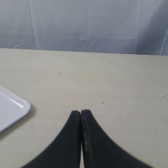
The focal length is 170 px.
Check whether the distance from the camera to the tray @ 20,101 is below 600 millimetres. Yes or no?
yes
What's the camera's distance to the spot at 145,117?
Around 38.1 centimetres.
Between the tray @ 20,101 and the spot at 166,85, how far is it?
Close to 39.5 centimetres.
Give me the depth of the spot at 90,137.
I'd estimate 8.3 centimetres.
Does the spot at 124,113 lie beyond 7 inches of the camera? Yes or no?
yes
